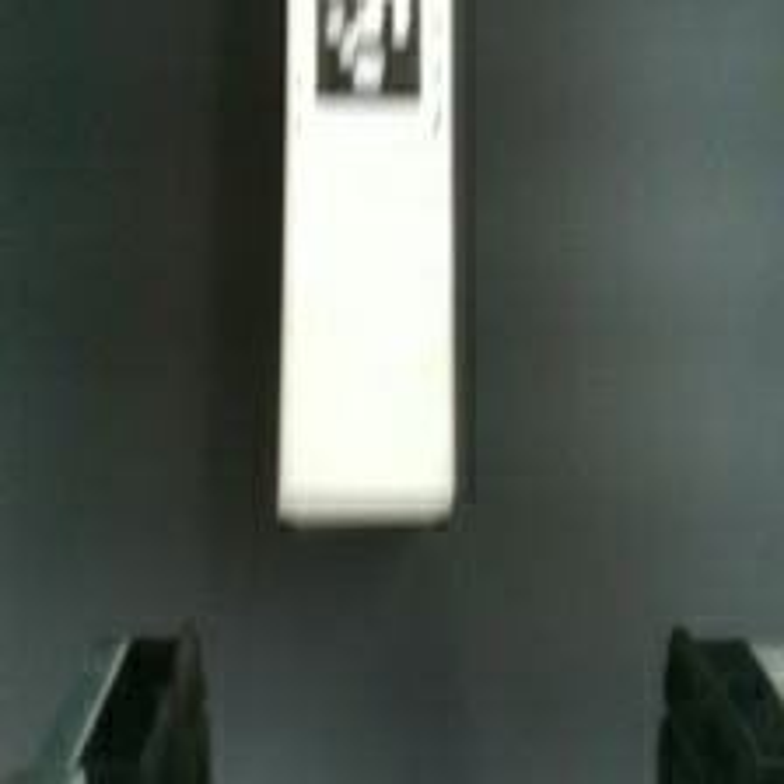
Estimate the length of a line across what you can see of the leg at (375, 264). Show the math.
Actual size ~ 3.1 cm
Edge pixels: (285, 264), (453, 264)
Size in the image = 453 - 285 = 168 px
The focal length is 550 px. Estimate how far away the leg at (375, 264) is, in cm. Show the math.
Depth = focal length * actual size / size in the image = 550 * 3.1 / 168 = 10.1 cm
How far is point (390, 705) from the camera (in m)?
0.123
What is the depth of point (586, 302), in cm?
13.4
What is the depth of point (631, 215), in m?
0.137
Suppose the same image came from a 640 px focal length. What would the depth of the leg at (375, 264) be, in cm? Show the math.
Depth = focal length * actual size / size in the image = 640 * 3.1 / 168 = 11.8 cm
